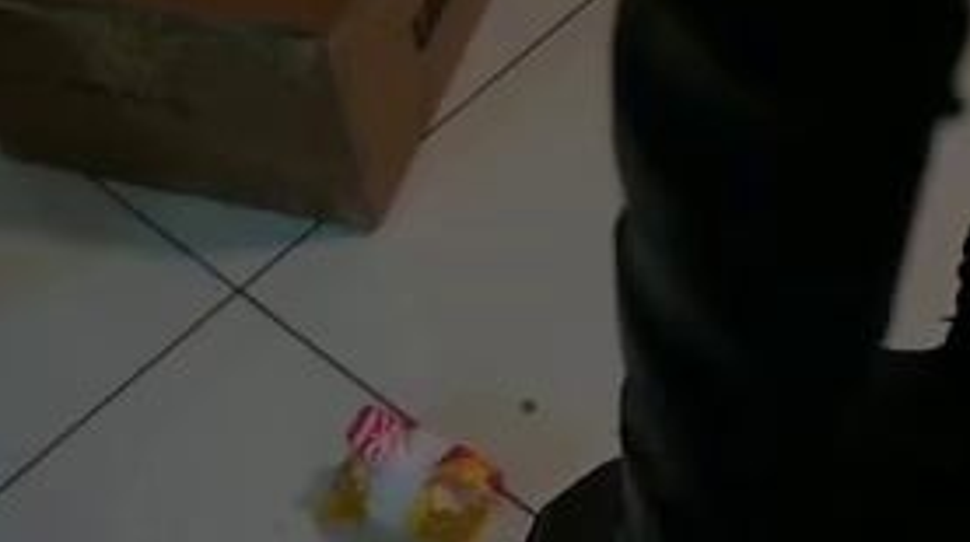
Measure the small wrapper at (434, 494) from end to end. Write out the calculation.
Real size ≈ 8.8 cm
Endpoints: (343, 461), (488, 514)
Size in pixels = √((488 − 343)² + (514 − 461)²) = 154 px
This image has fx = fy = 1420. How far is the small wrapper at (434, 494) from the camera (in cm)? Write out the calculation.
Distance from the camera = focal length × real size ÷ size in pixels = 1420 × 8.8 ÷ 154 = 81.1 cm
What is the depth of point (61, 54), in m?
0.877
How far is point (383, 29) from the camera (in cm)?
89.1
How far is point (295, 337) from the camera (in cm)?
91.3
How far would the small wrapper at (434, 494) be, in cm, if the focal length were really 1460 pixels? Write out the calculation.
Distance from the camera = focal length × real size ÷ size in pixels = 1460 × 8.8 ÷ 154 = 83.4 cm
